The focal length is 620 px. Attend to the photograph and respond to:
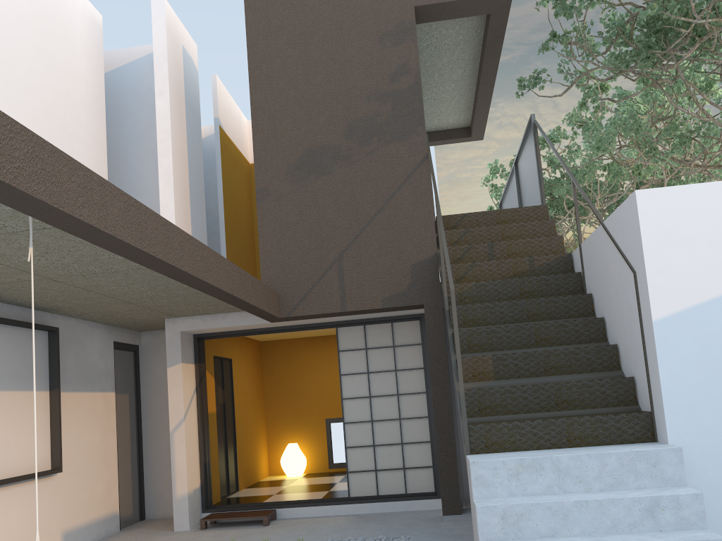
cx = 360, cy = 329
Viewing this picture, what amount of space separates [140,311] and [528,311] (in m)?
3.60

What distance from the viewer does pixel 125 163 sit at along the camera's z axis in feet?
25.2

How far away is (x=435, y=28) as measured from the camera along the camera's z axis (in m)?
6.98

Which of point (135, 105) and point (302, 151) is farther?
point (135, 105)

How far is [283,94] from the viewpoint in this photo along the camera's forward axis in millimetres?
6336

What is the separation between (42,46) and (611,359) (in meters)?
5.81

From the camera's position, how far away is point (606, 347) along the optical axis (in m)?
4.33

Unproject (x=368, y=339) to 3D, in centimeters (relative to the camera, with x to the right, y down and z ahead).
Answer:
(8, 11, 677)

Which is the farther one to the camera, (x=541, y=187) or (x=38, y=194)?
(x=541, y=187)

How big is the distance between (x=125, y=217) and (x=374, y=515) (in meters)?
4.27

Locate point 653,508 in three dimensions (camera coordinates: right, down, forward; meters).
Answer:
(1.51, 0.93, 3.21)

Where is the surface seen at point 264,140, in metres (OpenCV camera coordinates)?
(-0.98, -1.91, 6.31)

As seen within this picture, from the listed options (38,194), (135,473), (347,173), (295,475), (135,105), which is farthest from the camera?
(295,475)

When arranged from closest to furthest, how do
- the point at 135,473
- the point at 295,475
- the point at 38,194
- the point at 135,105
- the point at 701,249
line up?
the point at 38,194 < the point at 701,249 < the point at 135,473 < the point at 135,105 < the point at 295,475

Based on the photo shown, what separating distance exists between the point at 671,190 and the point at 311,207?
3.42 m

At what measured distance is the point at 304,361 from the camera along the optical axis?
377 inches

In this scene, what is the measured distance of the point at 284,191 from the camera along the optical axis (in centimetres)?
623

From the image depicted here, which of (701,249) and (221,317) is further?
(221,317)

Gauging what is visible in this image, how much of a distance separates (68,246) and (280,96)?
11.4ft

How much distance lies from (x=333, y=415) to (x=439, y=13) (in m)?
5.60

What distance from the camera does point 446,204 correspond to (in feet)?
60.9

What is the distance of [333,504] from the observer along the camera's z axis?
6.53 metres

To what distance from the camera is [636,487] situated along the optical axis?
3.42 metres
